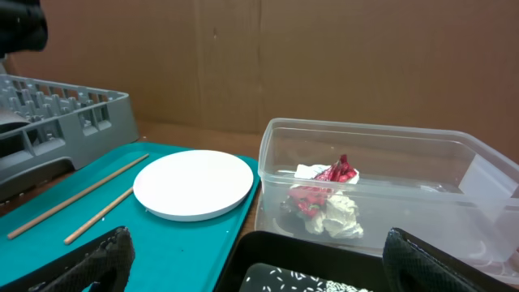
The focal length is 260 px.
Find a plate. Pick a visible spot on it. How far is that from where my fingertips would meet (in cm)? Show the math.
Where the fingertips would meet: pixel (256, 241), depth ≈ 9.5 cm
Plate: pixel (193, 183), depth ≈ 43.4 cm
Forward = object depth − fingertip depth = 43.4 − 9.5 = 33.9 cm
Right of the fingertips ≈ -10.5 cm
Down from the fingertips ≈ 2.9 cm
Total distance = √(forward² + right² + down²) = √(33.9² + (-10.5)² + 2.9²) = 35.6 cm
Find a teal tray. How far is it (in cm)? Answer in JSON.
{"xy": [182, 248], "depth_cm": 31.9}
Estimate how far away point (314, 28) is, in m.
0.521
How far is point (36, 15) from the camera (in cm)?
29.5
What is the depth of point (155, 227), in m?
0.348
